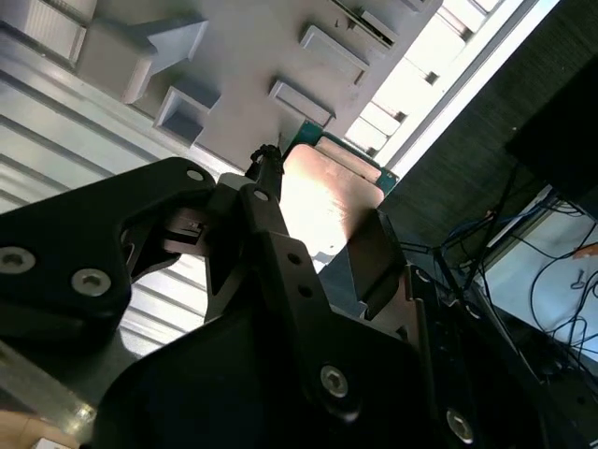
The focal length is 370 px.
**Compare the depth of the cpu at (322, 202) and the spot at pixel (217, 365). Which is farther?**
the cpu at (322, 202)

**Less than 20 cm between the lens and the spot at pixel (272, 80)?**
no

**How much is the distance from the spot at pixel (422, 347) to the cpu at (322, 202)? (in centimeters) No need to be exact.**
8 cm

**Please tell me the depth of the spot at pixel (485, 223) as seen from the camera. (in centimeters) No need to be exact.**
121 cm

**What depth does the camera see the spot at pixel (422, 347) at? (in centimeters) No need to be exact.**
9 cm

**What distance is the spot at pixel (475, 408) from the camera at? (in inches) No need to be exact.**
3 in

